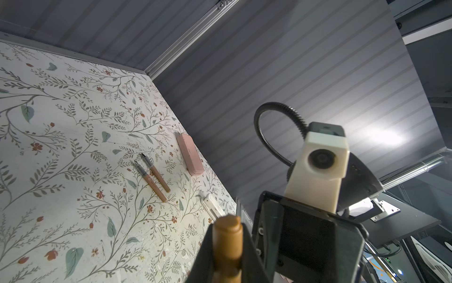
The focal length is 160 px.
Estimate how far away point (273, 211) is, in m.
0.141
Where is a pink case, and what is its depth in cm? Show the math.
Location: (186, 143)
Endpoints: (182, 133), (198, 175)
Span in pixels = sqrt((198 - 182)^2 + (175 - 133)^2) = 45 px
True span ≈ 16.5 cm
Depth = focal length * true span / span in pixels = 160 * 16.5 / 45 = 58.7 cm
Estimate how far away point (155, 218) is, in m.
0.358
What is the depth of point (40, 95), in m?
0.286
